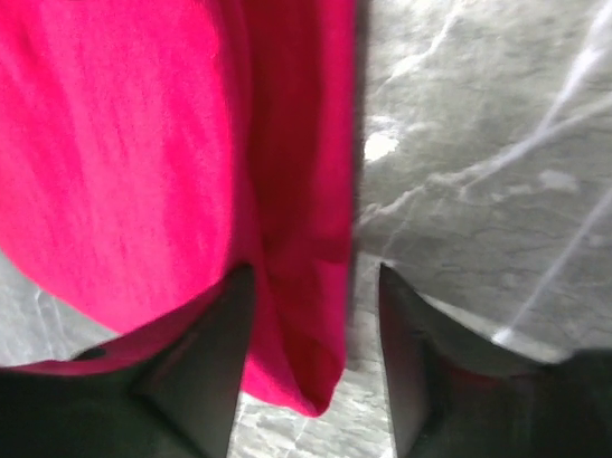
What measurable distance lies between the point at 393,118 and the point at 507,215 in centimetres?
4.2

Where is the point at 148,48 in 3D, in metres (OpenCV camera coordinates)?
(-0.046, -0.052, 0.128)

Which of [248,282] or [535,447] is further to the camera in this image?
[248,282]

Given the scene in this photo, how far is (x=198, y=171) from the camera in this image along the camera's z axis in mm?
138

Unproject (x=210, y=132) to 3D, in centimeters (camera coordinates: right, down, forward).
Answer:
(-2.7, -2.8, 12.6)

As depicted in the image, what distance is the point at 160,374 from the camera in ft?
0.239

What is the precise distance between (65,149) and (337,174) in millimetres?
121

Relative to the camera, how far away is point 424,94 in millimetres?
117

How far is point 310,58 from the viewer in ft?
0.399

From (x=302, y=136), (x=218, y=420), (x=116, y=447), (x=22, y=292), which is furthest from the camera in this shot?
(x=22, y=292)

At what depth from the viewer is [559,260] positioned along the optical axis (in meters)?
0.117

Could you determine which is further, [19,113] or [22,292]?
[22,292]

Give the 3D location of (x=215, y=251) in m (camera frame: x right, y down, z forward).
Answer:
(-0.030, 0.008, 0.148)

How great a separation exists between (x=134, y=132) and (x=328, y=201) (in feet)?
0.228

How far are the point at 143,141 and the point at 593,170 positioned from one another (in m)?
0.134

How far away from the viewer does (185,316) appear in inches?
3.94

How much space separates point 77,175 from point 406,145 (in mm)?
140

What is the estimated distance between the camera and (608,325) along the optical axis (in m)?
0.117

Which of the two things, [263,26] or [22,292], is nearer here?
[263,26]

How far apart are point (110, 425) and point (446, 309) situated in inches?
4.48

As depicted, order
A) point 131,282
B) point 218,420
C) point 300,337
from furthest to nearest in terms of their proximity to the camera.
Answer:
1. point 131,282
2. point 300,337
3. point 218,420

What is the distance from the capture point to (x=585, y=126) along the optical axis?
9.9cm

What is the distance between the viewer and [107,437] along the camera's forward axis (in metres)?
0.060
